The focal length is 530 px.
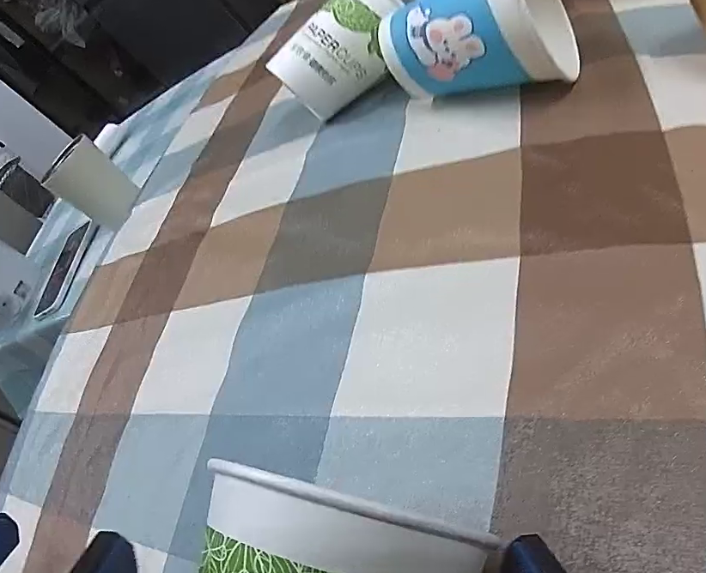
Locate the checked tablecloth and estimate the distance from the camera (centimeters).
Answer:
(680, 346), 13.9 centimeters

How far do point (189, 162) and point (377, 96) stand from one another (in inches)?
7.29

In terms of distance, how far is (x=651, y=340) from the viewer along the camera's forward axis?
14.5 centimetres

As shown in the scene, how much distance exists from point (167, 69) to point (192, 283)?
2.078m

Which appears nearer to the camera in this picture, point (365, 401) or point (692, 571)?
point (692, 571)

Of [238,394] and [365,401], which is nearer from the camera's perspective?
[365,401]

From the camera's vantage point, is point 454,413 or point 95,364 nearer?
point 454,413

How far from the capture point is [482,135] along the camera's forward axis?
246 millimetres

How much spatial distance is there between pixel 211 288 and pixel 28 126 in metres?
2.946

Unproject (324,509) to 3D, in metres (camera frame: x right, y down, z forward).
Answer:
(-0.005, 0.040, 0.089)

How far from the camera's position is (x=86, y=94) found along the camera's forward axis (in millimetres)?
2354

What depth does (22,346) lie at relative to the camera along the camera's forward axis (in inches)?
28.99

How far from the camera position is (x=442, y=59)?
0.794 feet

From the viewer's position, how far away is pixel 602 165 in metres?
0.197

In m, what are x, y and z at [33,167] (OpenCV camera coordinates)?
(-1.882, -0.826, 2.735)

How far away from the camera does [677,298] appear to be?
14.8cm

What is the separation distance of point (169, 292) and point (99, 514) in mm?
139

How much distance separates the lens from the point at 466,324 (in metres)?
0.185
